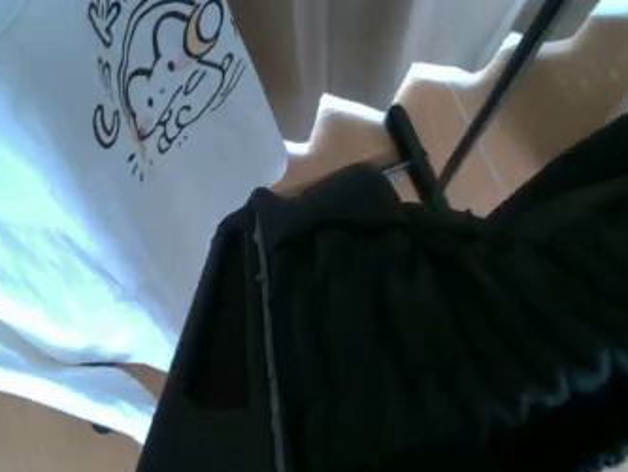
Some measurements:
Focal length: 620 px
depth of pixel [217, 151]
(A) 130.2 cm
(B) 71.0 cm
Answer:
B
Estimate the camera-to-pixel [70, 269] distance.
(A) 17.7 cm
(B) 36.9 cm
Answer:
B
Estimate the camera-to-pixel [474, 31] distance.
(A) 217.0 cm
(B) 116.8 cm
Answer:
B
